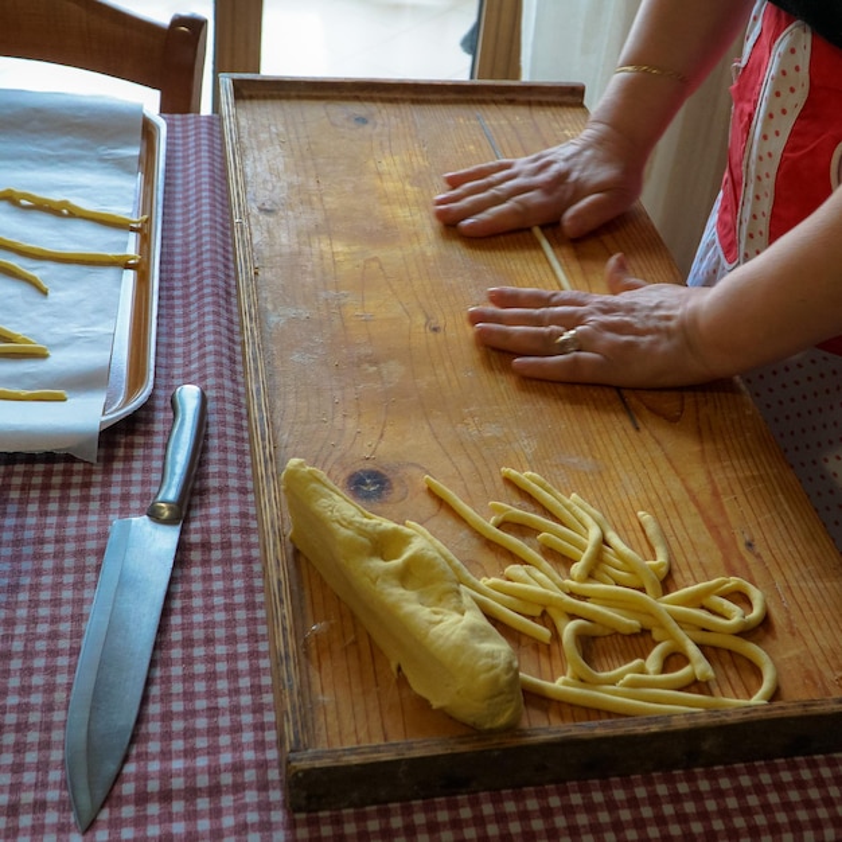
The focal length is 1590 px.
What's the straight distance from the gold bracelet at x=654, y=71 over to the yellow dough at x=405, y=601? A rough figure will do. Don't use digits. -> Sixty-six centimetres
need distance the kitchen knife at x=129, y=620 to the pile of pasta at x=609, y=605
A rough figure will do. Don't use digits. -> Thirty centimetres
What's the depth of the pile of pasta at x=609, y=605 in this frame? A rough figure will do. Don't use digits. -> Ninety-eight centimetres
